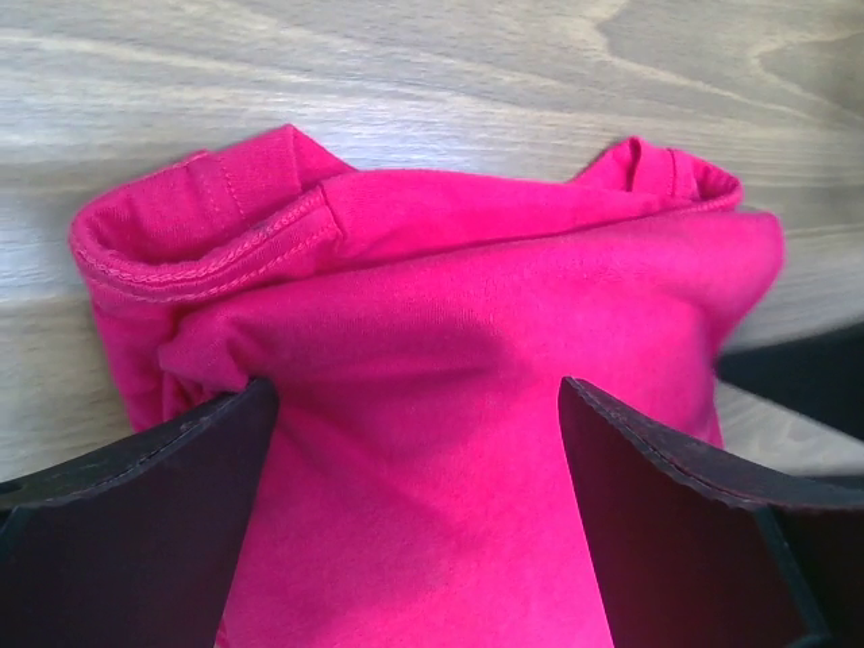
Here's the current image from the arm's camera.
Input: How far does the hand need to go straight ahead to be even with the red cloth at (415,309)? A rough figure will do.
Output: around 17 mm
